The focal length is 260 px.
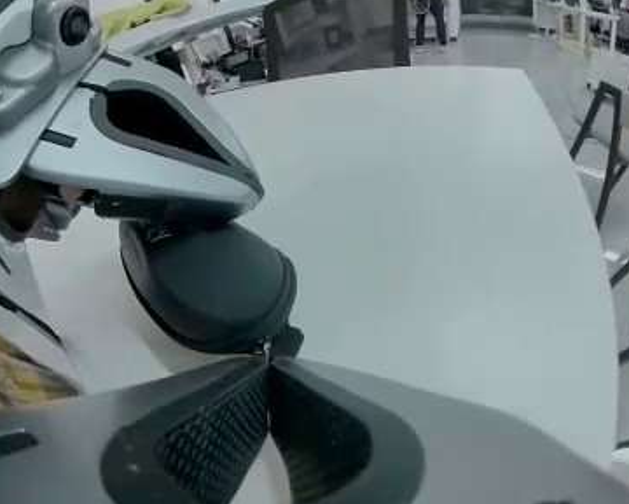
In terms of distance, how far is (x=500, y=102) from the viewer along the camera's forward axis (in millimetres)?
264

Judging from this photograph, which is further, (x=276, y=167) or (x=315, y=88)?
(x=315, y=88)

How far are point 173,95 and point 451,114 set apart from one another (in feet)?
0.94

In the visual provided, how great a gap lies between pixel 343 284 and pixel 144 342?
135mm

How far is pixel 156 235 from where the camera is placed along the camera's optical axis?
10.6cm

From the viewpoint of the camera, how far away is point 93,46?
0.246ft

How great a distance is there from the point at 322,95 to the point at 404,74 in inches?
5.75

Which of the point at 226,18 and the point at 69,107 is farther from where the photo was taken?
the point at 226,18

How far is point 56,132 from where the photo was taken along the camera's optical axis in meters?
0.06

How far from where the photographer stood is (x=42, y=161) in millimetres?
59

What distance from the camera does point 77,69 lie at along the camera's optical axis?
0.239ft

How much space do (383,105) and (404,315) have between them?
0.29m

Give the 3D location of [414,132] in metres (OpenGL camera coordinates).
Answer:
(0.108, 0.123, -0.257)

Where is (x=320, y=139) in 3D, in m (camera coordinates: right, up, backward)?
(0.010, 0.131, -0.293)

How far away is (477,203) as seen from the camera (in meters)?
0.17

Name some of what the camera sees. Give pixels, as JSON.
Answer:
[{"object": "black glasses case", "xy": [212, 280]}]

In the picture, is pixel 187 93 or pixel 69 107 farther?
pixel 187 93

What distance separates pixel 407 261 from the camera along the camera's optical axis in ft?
0.52
